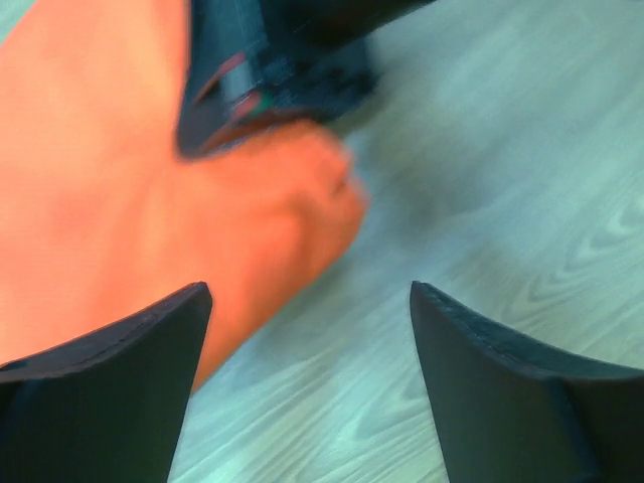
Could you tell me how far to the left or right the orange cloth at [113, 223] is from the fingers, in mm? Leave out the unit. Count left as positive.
111

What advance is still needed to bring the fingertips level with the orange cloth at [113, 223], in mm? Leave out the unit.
65

